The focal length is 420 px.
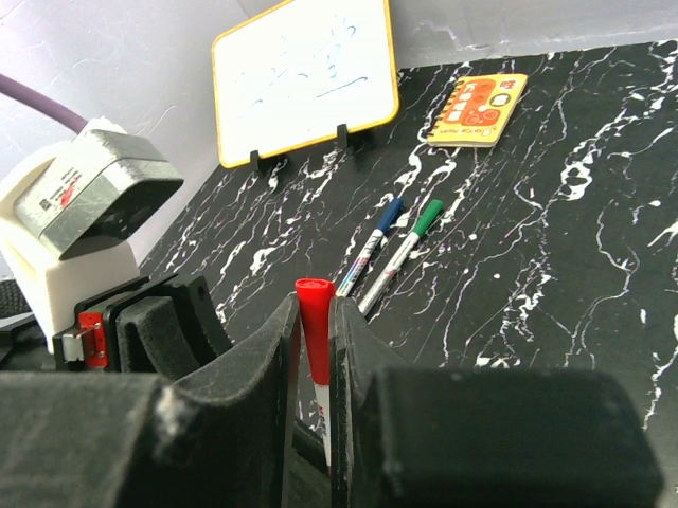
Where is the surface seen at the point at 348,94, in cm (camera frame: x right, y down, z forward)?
(1.0, -20.7, 52.7)

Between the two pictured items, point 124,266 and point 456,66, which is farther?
point 456,66

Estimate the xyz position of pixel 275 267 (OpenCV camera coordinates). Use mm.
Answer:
(-75, 11, 489)

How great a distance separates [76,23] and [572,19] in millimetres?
627

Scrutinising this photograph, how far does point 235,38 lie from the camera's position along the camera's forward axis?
2.056ft

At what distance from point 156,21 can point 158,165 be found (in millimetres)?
619

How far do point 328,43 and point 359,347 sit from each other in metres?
0.542

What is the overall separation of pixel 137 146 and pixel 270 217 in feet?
1.330

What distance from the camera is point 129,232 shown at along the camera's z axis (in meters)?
0.170

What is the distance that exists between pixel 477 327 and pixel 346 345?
257mm

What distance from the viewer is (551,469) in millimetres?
28

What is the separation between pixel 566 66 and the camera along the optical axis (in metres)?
0.438

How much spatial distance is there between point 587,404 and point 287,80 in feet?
2.004

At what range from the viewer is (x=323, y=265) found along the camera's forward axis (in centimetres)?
45.2

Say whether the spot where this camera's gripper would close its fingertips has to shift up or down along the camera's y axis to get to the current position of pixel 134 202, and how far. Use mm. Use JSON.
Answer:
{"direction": "up", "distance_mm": 36}

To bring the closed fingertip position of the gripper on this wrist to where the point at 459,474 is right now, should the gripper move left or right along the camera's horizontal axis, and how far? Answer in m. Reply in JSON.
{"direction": "right", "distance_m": 0.016}

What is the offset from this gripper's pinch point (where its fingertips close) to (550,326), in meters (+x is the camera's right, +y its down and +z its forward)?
(0.160, 0.033, 0.149)

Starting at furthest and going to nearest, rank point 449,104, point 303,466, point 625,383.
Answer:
point 449,104
point 625,383
point 303,466

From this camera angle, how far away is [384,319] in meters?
0.373

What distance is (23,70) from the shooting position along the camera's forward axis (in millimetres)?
539

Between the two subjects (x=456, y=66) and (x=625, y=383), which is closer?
(x=625, y=383)

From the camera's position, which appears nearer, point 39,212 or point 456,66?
point 39,212

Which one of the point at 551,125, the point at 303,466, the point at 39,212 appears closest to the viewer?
the point at 39,212

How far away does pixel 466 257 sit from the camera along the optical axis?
36.6cm

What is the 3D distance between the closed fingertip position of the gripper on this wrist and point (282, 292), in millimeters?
315

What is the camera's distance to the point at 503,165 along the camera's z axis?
1.324ft

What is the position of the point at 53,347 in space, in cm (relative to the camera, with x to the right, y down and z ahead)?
(-9.4, 3.0, 13.5)
